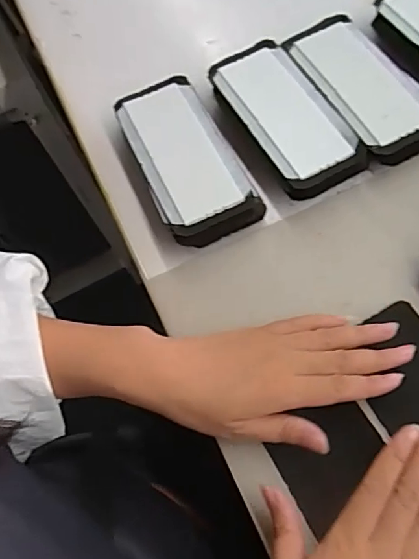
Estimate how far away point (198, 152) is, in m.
0.439
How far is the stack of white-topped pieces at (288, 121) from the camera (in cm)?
47.1
